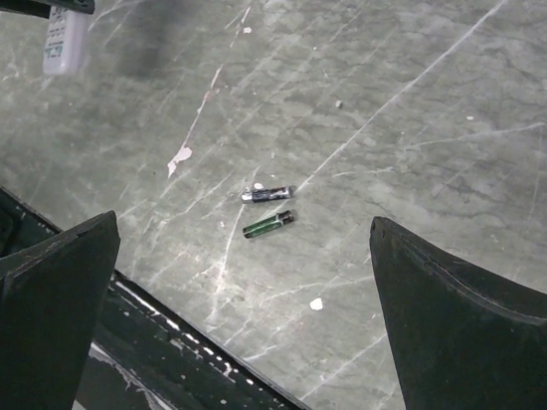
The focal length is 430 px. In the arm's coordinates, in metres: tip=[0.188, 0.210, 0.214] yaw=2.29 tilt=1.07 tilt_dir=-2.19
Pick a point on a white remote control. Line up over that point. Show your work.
White remote control: at (65, 49)
Spot straight below the gripper: (353, 231)
Offset right in the picture: about -0.206 m
Offset up in the picture: about 0.143 m
Picture right, in the arm's axes = (cos(yaw), sin(yaw)) = (cos(2.29), sin(2.29)) = (-0.659, 0.752)
Picture up, in the arm's axes = (-sin(yaw), cos(yaw)) = (-0.752, -0.659)
Move = offset right * picture right + offset up * picture up = -0.206 * (-0.659, 0.752) + 0.143 * (-0.752, -0.659) = (0.028, -0.249) m
Goal = tip + move = (0.188, 0.210) + (0.028, -0.249) = (0.216, -0.039) m
Length of the move = sqrt(0.028^2 + (-0.249)^2) = 0.251 m
Lined up before moving (within 0.02 m)? 0.251 >= 0.02, so no
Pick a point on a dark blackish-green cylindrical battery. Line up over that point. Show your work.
Dark blackish-green cylindrical battery: at (280, 218)
Spot straight below the gripper: (353, 231)
Offset right in the picture: about -0.056 m
Offset up in the picture: about 0.010 m
Picture right, in the arm's axes = (cos(yaw), sin(yaw)) = (cos(2.29), sin(2.29)) = (-0.659, 0.752)
Picture up, in the arm's axes = (-sin(yaw), cos(yaw)) = (-0.752, -0.659)
Move = offset right * picture right + offset up * picture up = -0.056 * (-0.659, 0.752) + 0.010 * (-0.752, -0.659) = (0.029, -0.049) m
Goal = tip + move = (0.188, 0.210) + (0.029, -0.049) = (0.217, 0.161) m
Length of the move = sqrt(0.029^2 + (-0.049)^2) = 0.057 m
Lined up before moving (within 0.02 m)? 0.057 >= 0.02, so no
